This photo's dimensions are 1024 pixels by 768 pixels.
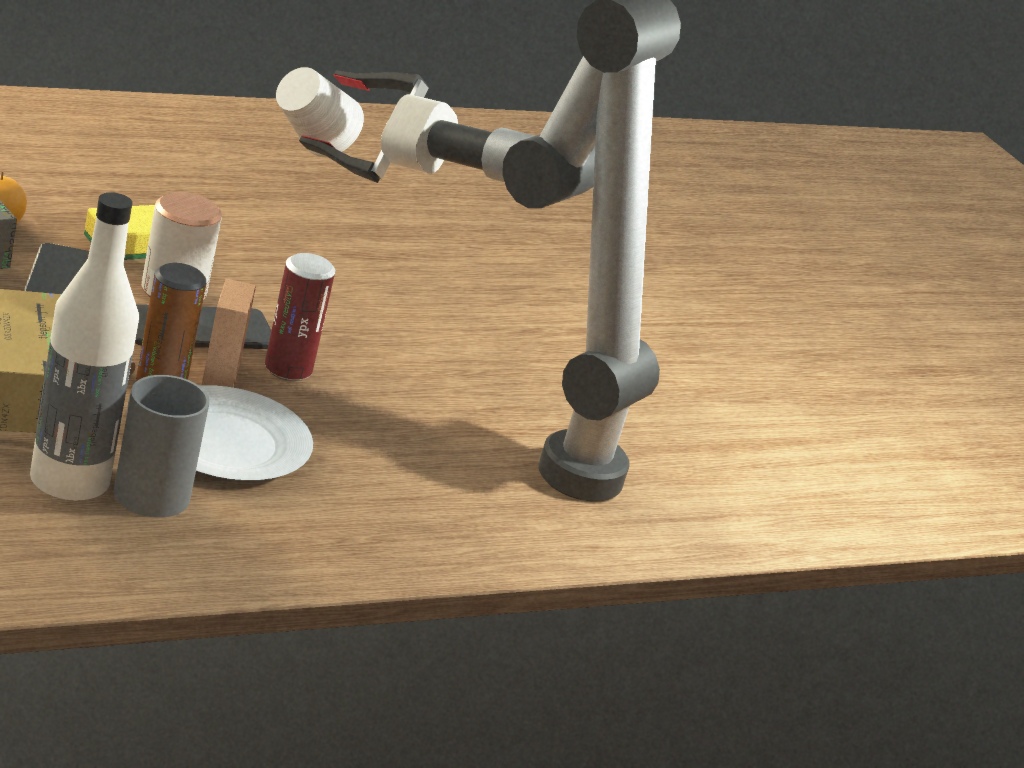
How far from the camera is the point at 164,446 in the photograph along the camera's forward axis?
192.5 cm

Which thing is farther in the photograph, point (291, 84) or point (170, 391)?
point (291, 84)

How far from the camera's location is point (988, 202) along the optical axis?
125.80 inches

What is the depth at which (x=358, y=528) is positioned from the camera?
6.665 feet

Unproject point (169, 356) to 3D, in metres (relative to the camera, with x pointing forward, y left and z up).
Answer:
(2.123, 0.351, 0.028)

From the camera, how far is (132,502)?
196.0 centimetres

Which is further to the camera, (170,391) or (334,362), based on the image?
(334,362)

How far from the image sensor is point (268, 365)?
7.338 feet

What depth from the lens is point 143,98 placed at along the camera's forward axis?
2770 mm

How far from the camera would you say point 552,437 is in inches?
86.66

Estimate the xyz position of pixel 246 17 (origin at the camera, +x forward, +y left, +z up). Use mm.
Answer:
(5259, 675, 932)

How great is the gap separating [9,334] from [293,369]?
318mm

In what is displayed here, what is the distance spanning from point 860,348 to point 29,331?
1.095 meters

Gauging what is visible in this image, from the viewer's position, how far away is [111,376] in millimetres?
1899

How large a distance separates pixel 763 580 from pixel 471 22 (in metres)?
3.691

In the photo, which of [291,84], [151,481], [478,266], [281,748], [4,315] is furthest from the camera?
[281,748]

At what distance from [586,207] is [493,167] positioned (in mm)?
691

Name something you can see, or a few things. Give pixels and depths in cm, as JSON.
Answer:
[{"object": "can", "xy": [172, 321], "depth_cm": 210.2}, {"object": "cup", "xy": [319, 109], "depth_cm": 225.1}]
